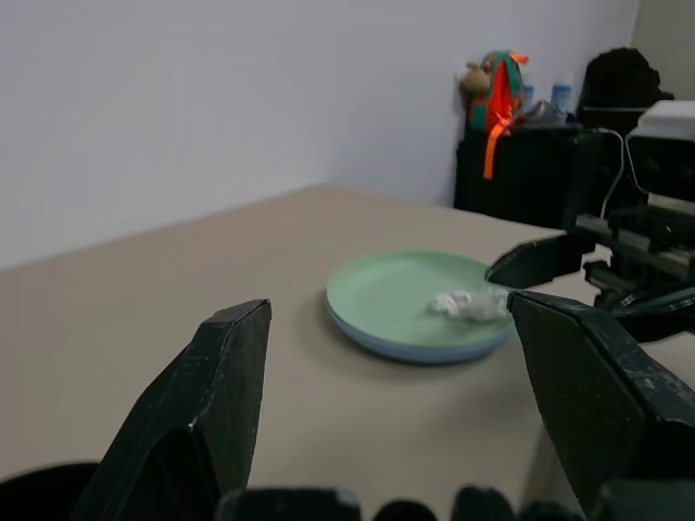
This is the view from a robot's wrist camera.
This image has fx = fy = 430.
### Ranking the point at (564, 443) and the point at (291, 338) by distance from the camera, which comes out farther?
the point at (291, 338)

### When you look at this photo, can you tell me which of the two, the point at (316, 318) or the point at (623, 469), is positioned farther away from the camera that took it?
the point at (316, 318)

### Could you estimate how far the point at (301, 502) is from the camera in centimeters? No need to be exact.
approximately 5 centimetres

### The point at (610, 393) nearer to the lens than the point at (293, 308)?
yes

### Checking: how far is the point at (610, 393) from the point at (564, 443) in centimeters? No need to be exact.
approximately 2 centimetres

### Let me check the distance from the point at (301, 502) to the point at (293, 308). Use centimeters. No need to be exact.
approximately 39 centimetres

